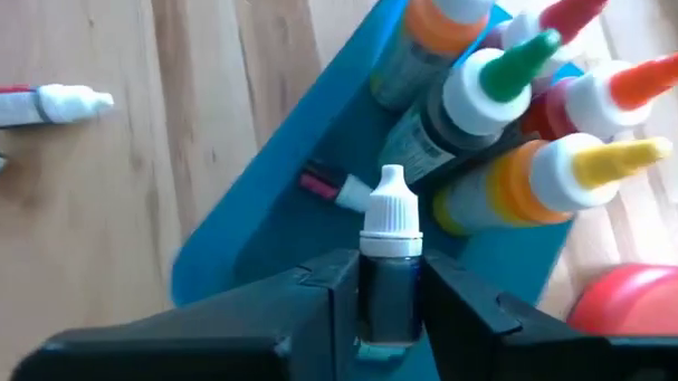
Q: How far apart are the jaw tips and the dark bottle at (x=390, y=265) (cm)?
A: 1.5 cm.
